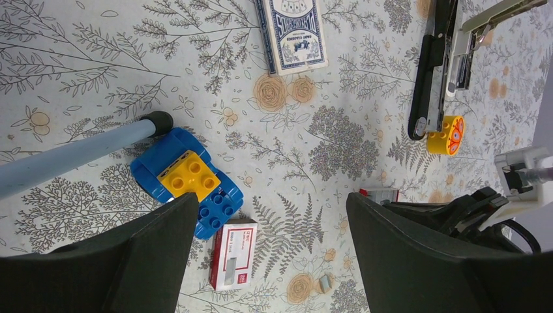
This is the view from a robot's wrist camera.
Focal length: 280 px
| further back: the blue card box at (293,29) or the yellow-orange block at (447,135) | The yellow-orange block |
| the yellow-orange block at (447,135) - width | 51 millimeters |
| the closed red-white staple box at (231,256) measured width | 41 millimeters |
| deeper object, the closed red-white staple box at (231,256) vs the light-blue pole at (78,153) | The closed red-white staple box |
| the closed red-white staple box at (231,256) real-world length | 70 millimeters |
